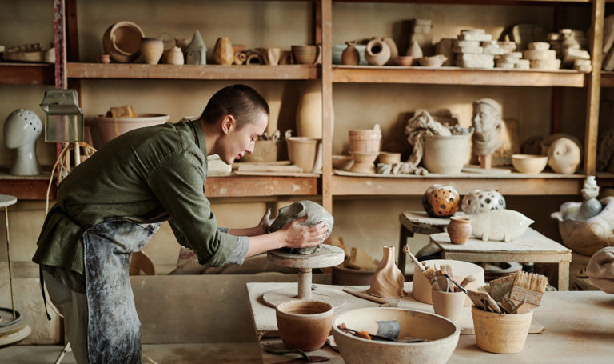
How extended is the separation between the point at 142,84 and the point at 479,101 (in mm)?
2542

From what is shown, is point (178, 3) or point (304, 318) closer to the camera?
point (304, 318)

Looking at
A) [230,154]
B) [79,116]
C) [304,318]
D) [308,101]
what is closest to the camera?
[304,318]

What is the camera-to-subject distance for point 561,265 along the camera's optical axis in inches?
141

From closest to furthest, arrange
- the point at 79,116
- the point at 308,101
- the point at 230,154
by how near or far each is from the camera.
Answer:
1. the point at 230,154
2. the point at 79,116
3. the point at 308,101

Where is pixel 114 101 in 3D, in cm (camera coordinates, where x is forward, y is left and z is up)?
(492, 147, 62)

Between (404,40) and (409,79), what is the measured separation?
726 millimetres

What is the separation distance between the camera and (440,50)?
190 inches

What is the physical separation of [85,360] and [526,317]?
1.50 metres

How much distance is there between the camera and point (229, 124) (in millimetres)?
2326

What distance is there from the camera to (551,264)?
437 cm

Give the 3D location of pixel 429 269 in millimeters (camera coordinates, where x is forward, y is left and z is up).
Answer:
(2229, -424, -301)

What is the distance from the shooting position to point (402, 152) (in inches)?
202

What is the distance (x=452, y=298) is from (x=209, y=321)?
8.01ft

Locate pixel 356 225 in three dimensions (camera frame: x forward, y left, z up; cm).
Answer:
(530, -40, -36)

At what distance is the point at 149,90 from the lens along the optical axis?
4.95 m

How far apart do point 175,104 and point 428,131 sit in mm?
1938

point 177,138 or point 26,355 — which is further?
point 26,355

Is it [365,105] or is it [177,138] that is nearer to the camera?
[177,138]

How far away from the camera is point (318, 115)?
4.73m

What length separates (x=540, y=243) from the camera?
3.66m

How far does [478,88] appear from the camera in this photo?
5230 millimetres

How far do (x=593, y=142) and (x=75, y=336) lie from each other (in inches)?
149
